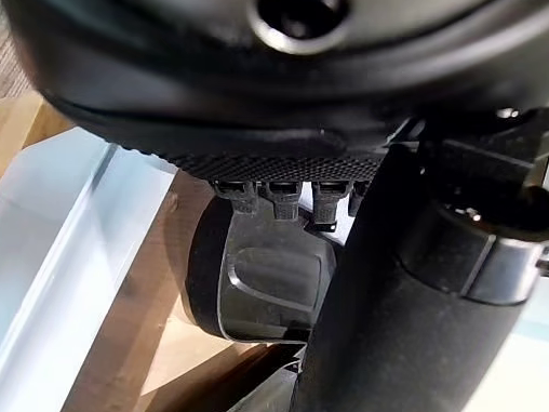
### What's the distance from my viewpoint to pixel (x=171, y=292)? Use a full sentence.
Pixel (x=171, y=292) sits 286 mm from the camera.

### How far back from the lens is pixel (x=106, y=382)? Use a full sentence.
The range from the camera to pixel (x=106, y=382) is 284 mm.

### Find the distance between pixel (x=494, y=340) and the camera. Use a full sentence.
Looking through the camera, pixel (x=494, y=340) is about 59 mm away.

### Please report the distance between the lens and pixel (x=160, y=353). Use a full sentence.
Pixel (x=160, y=353) sits 273 mm from the camera.

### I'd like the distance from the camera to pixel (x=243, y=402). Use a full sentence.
Pixel (x=243, y=402) appears at a camera distance of 278 mm.

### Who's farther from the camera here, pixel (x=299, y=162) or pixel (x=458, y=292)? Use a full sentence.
In terms of distance to the camera, between pixel (x=299, y=162) and pixel (x=458, y=292) the larger belongs to pixel (x=299, y=162).

